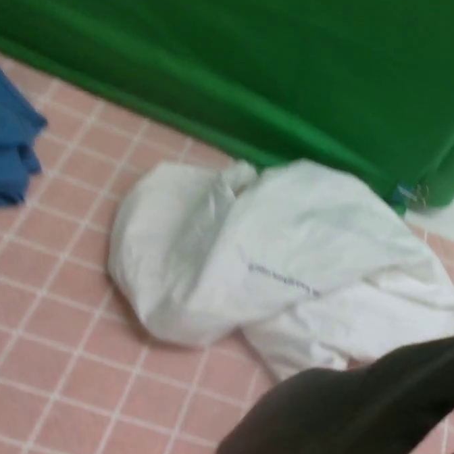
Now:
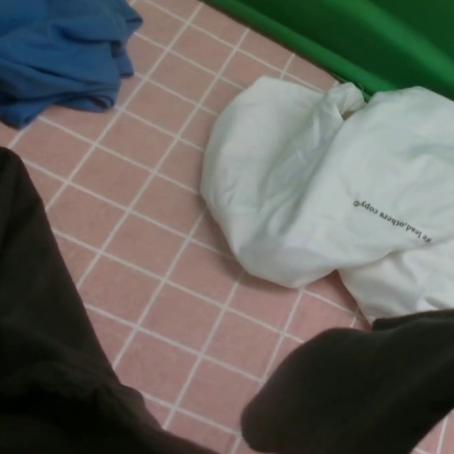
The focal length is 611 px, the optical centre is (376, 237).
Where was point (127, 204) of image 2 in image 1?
[40, 287]
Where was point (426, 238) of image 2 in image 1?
[315, 292]
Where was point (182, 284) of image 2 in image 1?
[94, 353]
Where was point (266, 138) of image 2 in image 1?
[167, 216]
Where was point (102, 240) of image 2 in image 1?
[18, 322]
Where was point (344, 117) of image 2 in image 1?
[236, 194]
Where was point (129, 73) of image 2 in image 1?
[37, 171]
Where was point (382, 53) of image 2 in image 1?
[268, 133]
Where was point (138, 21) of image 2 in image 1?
[44, 124]
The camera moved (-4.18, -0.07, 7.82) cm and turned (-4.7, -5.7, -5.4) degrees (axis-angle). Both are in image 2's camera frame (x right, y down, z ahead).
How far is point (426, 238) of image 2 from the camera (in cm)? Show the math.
Match in image 1: (315, 292)
Lens distortion: small
With the camera's turn undone = (315, 292) rotated by (4.7, 5.7, 5.4) degrees = (374, 239)
Parallax in x = 374 - 426 = -52 px
Pixels from centre = 374 - 376 = -2 px
Depth = (focal length · move right - pixels from centre · move ahead) / parallax = (611 · (-4.18) - (-2) · 7.82) / (-52) = (-2553.98 - (-15.64)) / (-52) = -2538.34 / (-52) = 48.8 cm
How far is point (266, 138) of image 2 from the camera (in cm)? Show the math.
Match in image 1: (167, 216)
Lens distortion: small
With the camera's turn undone = (167, 216) rotated by (4.7, 5.7, 5.4) degrees = (237, 150)
Parallax in x = 237 - 266 = -29 px
Pixels from centre = 237 - 376 = -139 px
Depth = (focal length · move right - pixels from centre · move ahead) / parallax = (611 · (-4.18) - (-139) · 7.82) / (-29) = (-2553.98 - (-1086.98)) / (-29) = -1467 / (-29) = 50.6 cm
